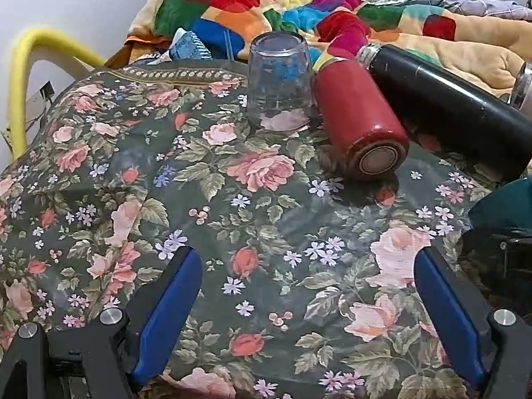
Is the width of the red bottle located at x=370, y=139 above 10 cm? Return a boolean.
false
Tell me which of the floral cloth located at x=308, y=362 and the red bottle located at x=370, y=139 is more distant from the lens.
the red bottle
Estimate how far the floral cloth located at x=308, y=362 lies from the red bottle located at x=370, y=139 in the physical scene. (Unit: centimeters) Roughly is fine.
around 16 cm
